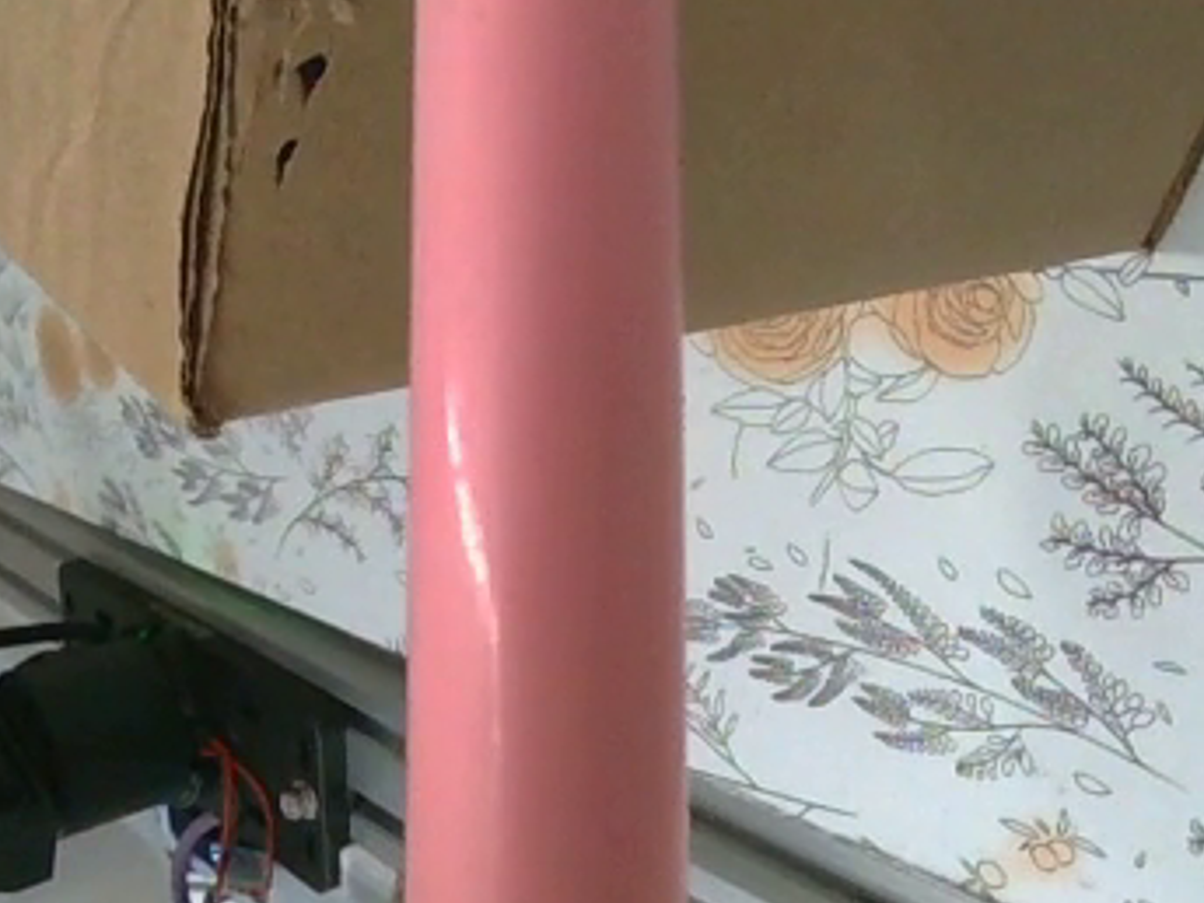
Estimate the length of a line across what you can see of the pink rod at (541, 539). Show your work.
Actual size ≈ 1.3 cm
Endpoints: (414, 539), (680, 539)
Apparent size = 680 - 414 = 266 px
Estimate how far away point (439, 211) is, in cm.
6.5
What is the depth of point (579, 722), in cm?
6.2
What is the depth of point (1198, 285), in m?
0.20
